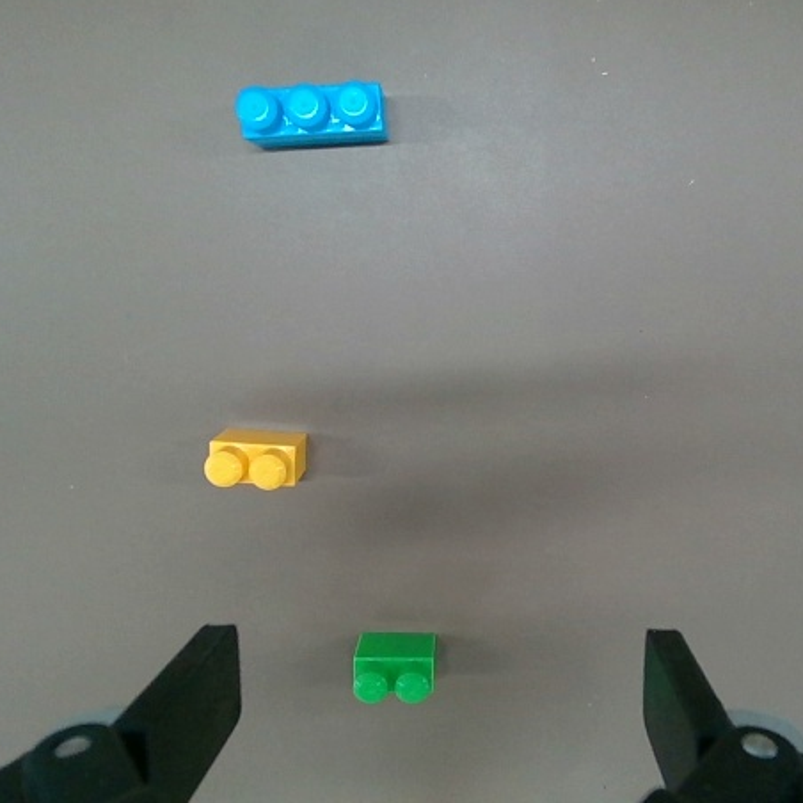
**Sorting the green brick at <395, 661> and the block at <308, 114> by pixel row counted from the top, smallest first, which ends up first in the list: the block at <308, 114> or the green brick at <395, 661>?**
the block

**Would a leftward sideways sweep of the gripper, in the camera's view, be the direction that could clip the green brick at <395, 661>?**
yes

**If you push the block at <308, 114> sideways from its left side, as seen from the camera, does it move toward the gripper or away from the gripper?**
toward the gripper

